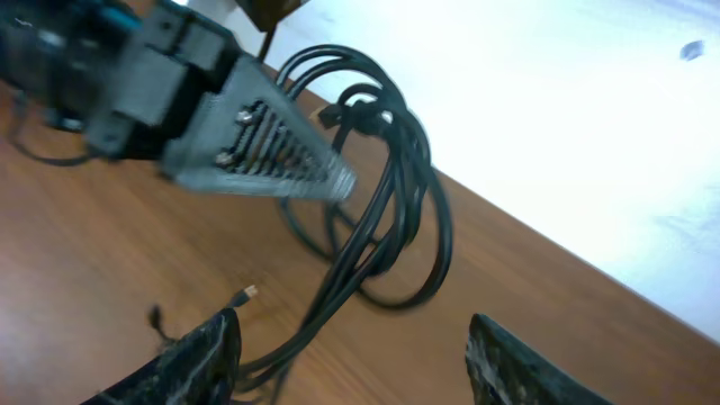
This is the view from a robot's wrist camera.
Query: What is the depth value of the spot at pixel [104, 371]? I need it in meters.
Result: Around 0.393m.
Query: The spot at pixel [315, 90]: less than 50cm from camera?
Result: No
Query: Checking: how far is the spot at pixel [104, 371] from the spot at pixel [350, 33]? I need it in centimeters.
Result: Around 63.4cm, point to point.
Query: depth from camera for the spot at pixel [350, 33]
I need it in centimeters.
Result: Maybe 68.2cm.
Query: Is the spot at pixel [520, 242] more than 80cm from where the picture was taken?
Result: No
